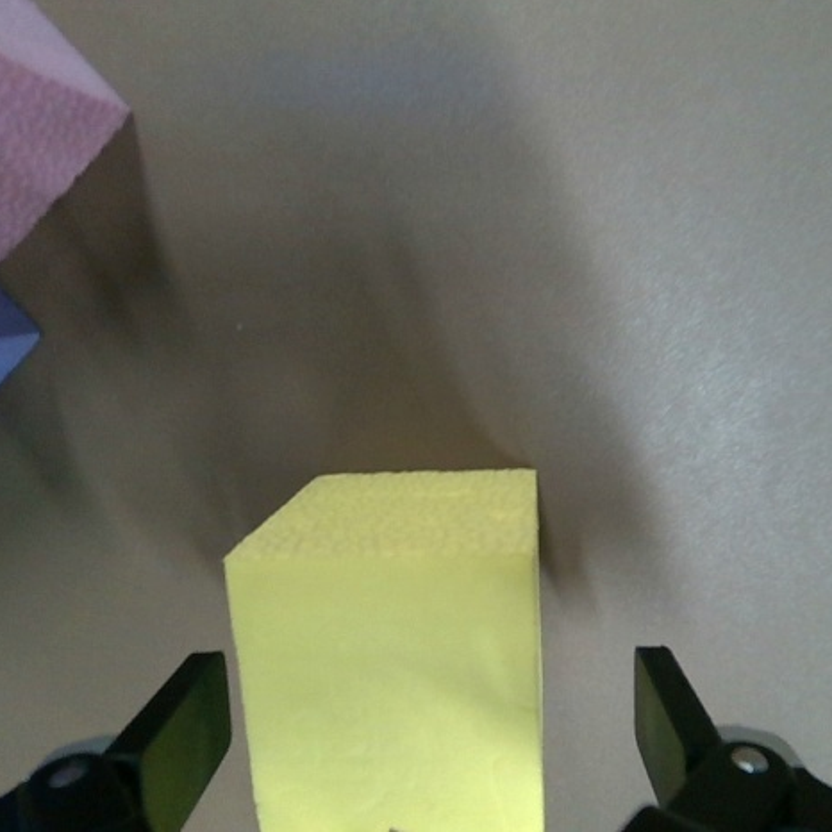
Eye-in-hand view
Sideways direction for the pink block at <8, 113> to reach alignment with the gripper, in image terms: right.
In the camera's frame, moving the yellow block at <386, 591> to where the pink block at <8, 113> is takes 8.4 cm to the left, 9.7 cm up and 2.1 cm forward.
